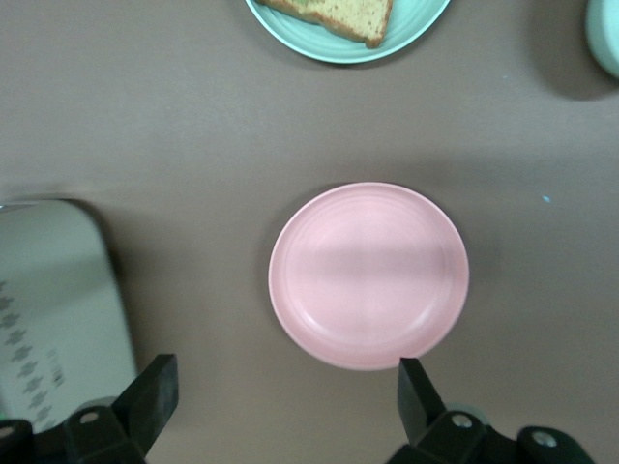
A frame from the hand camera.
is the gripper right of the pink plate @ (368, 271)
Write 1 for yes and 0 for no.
0
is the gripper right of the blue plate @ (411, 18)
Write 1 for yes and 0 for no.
0
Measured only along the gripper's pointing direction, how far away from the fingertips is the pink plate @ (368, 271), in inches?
About 9.2 inches.
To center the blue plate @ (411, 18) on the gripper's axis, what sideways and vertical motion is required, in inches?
Right: 3.8 inches and up: 9.4 inches.
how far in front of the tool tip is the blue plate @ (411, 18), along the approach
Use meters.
About 0.183 meters.
